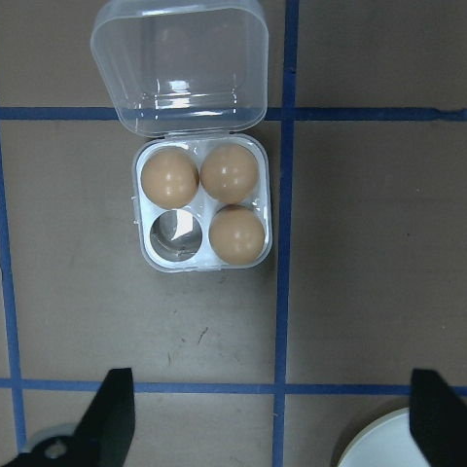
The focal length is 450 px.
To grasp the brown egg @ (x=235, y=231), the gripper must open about 4.0 cm.
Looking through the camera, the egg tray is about 34.3 cm away.
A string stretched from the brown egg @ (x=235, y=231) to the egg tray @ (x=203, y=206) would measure 3.8 cm.
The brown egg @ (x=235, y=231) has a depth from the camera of 32.1 cm.
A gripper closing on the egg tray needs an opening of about 10.2 cm.
